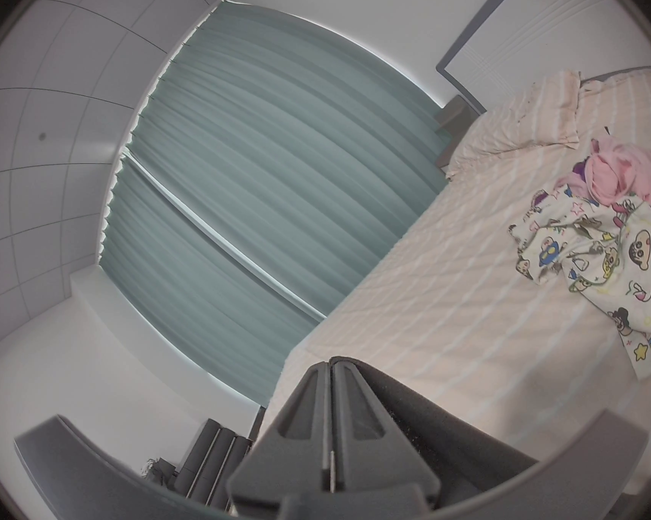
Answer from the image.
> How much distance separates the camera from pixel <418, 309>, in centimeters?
53.0 cm
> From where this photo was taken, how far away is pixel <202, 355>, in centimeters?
185.7 cm
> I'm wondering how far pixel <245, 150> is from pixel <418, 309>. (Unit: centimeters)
145.8 cm
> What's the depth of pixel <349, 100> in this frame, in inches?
44.0 in
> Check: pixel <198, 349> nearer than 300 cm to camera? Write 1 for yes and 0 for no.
1
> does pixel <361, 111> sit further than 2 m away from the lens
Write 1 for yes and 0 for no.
0
